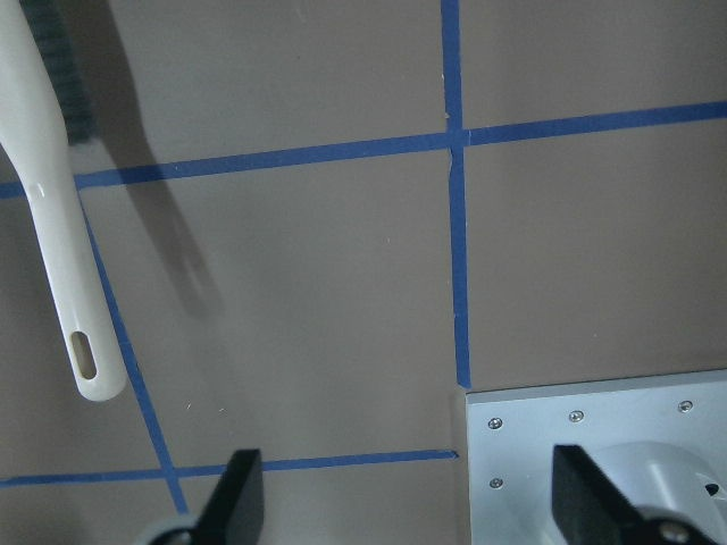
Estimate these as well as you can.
Compare the depth of pixel (x=10, y=403) and pixel (x=84, y=318). Which is farther?
Answer:
Pixel (x=10, y=403)
Q: distance between pixel (x=361, y=452) and pixel (x=400, y=325) in millimetres?
Answer:
121 mm
What's the distance between pixel (x=499, y=416) and pixel (x=10, y=403) in millimetres?
Answer:
374 mm
depth of pixel (x=169, y=486)
Measure in millimetres.
Answer:
437 mm
